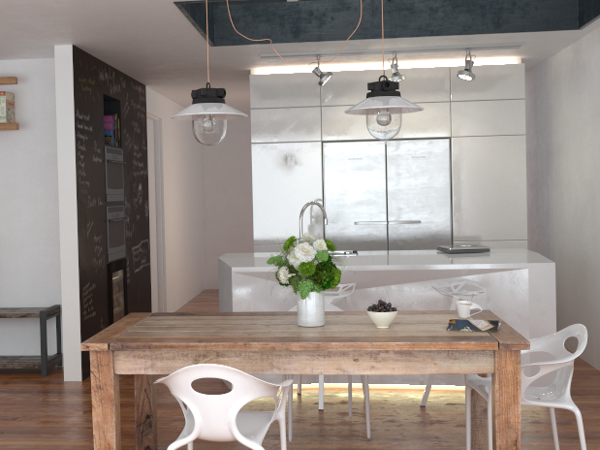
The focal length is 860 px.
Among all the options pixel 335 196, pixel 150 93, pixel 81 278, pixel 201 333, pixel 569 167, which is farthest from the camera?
pixel 150 93

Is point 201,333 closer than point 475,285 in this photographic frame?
Yes

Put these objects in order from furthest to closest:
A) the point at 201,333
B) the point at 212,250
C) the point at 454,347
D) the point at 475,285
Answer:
1. the point at 212,250
2. the point at 475,285
3. the point at 201,333
4. the point at 454,347

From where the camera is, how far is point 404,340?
3.67 metres

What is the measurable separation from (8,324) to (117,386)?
3.47m

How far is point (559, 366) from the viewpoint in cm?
398

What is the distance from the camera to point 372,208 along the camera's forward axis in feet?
25.3

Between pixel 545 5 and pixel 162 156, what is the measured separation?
4.65m

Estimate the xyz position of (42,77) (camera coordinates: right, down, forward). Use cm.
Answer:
(-208, -120, 681)

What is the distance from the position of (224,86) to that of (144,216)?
164cm

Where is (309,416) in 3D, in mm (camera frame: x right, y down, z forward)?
(56, 1170, 5290)

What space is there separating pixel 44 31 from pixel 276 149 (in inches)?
103

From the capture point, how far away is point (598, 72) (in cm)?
639

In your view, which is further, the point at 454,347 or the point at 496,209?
the point at 496,209

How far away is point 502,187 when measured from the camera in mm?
7657

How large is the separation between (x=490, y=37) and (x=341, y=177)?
183 centimetres

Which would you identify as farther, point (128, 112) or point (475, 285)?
point (128, 112)

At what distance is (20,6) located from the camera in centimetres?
494

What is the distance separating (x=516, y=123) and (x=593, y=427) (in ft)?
10.8

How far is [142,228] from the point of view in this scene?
844 cm

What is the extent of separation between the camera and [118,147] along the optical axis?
754cm

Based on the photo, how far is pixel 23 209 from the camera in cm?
685

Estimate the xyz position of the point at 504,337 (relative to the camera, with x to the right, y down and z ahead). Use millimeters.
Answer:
(865, 475, 3743)
